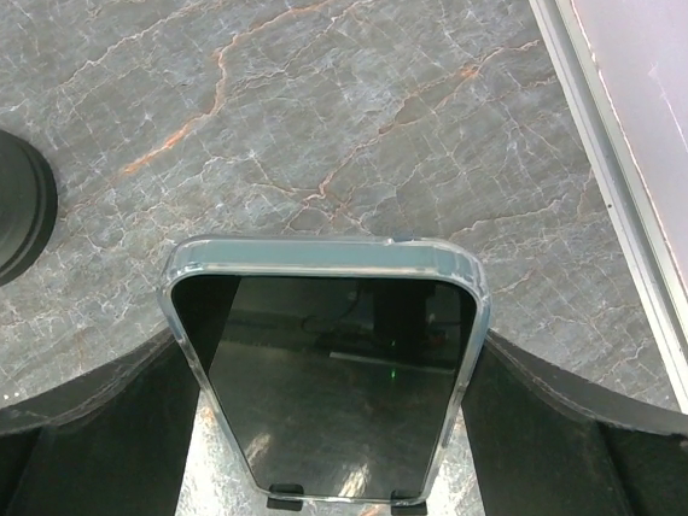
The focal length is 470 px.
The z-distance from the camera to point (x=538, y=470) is 88 mm.
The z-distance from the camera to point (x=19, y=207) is 297 mm.
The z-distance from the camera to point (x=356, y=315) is 111 mm.
